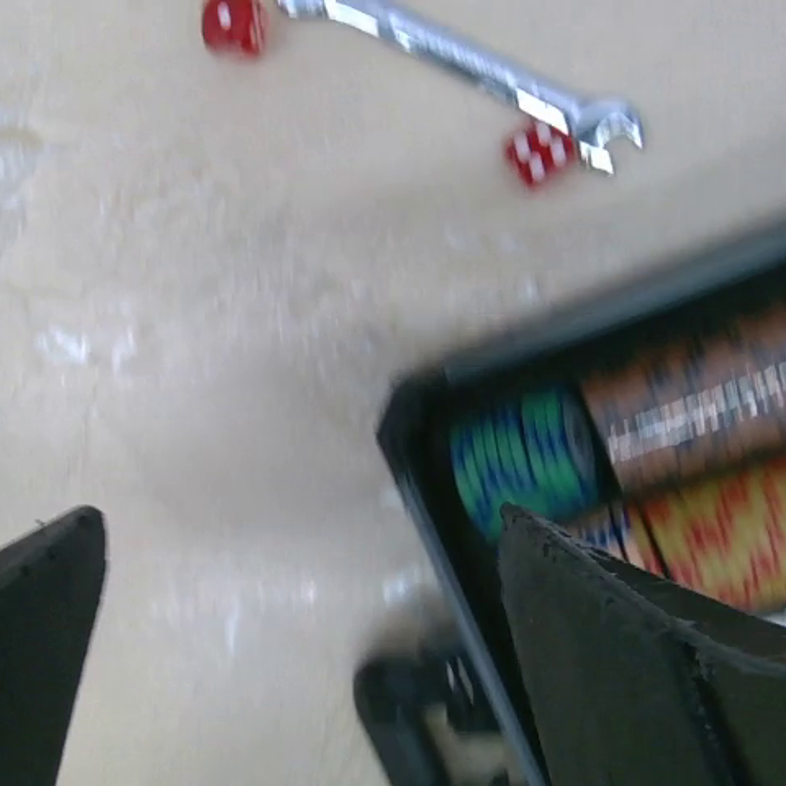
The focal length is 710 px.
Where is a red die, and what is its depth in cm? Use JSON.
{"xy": [236, 40], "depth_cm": 24.7}
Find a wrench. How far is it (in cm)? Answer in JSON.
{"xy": [598, 121], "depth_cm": 22.9}
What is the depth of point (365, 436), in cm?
26.7
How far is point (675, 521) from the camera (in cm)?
20.5
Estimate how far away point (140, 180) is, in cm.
27.1
